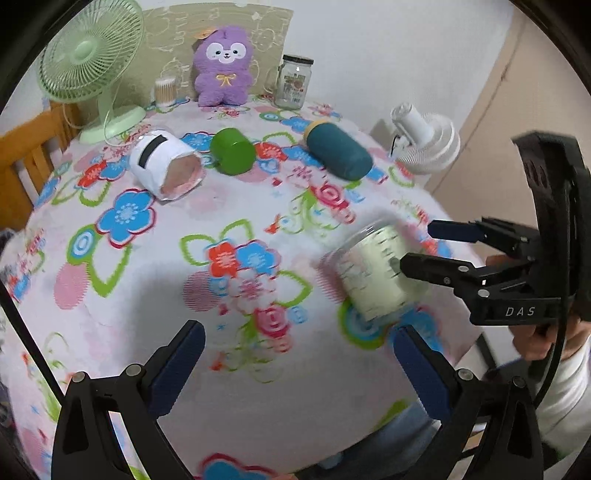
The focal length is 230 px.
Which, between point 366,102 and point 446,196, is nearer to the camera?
point 366,102

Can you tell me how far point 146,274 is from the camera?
0.171 metres

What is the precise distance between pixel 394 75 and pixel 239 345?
90.5 centimetres

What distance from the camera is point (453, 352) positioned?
18.9 cm

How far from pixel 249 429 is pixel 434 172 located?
0.839 m

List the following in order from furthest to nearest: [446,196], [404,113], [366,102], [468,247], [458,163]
1. [446,196]
2. [458,163]
3. [366,102]
4. [404,113]
5. [468,247]

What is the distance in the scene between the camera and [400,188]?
13.61 inches

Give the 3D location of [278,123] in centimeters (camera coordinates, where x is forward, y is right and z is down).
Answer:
(39.1, -3.8, -26.3)

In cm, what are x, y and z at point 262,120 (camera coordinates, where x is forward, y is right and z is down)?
(38.9, -7.0, -27.4)

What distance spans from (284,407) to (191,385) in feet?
0.230

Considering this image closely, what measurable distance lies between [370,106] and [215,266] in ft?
2.630

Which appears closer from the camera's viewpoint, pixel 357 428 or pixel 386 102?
pixel 357 428

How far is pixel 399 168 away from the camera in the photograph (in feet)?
1.292

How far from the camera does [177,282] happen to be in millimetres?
175

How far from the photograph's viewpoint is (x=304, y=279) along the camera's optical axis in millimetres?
205

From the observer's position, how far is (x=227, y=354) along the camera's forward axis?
0.502 feet

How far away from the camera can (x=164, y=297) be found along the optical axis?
6.49 inches

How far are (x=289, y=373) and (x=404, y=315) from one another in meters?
0.127

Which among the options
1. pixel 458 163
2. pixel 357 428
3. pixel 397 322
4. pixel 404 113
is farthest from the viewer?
pixel 458 163

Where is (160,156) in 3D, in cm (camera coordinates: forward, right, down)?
(17.7, -13.5, -10.0)

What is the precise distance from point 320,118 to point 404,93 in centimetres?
50.3

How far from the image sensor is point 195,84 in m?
0.356

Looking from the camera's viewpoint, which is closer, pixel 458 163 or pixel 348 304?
pixel 348 304
